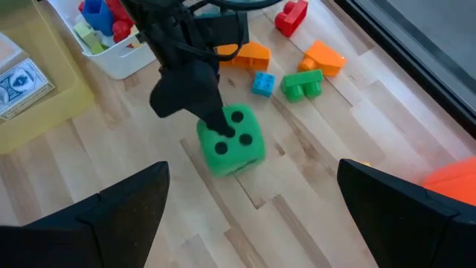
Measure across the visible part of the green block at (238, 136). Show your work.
Physical size ~ 7.7 cm
Endpoints: (202, 148), (260, 130)
Size in pixels = sqrt((260 - 202)**2 + (148 - 130)**2) = 61 px
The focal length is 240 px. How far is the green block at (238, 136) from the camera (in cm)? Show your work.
Distance = focal length * physical size / size in pixels = 240 * 7.7 / 61 = 30.3 cm
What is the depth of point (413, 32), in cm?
156.4
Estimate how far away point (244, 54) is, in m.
0.406
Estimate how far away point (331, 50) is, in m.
0.408
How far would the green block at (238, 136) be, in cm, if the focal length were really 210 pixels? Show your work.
Distance = focal length * physical size / size in pixels = 210 * 7.7 / 61 = 26.5 cm
